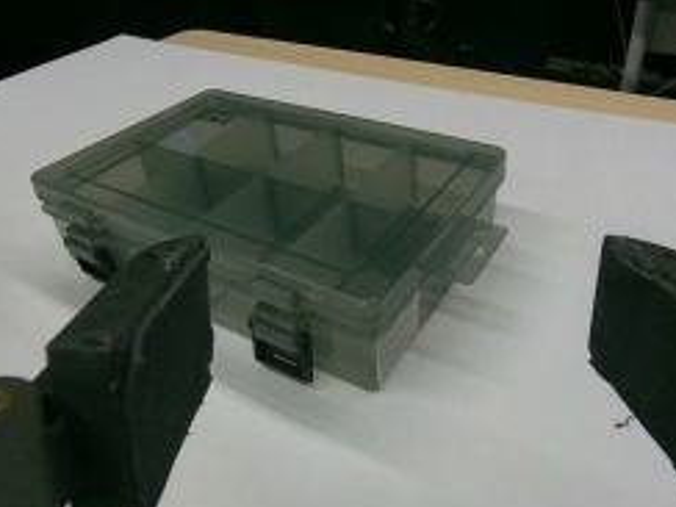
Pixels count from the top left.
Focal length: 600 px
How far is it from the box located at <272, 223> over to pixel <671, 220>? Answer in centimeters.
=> 20.8cm
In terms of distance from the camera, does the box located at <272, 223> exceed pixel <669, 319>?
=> Yes
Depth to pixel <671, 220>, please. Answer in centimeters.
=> 31.0cm
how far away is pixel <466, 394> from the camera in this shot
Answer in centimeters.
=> 23.5cm
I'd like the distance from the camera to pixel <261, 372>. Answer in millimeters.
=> 252mm
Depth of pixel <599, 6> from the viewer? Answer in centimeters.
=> 177.6cm
